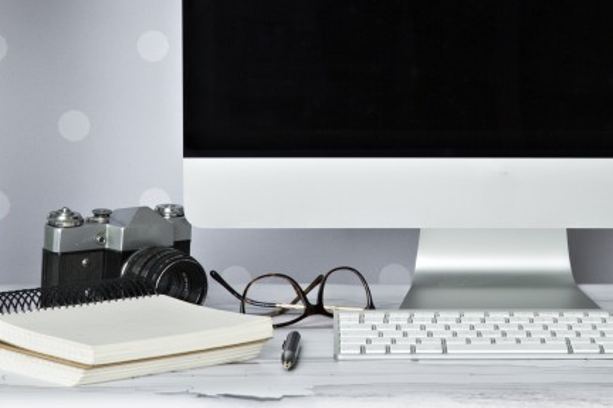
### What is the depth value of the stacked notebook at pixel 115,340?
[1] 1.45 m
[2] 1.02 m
[1] 1.45 m

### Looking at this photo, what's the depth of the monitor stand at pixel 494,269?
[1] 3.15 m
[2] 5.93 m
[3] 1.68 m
[3] 1.68 m

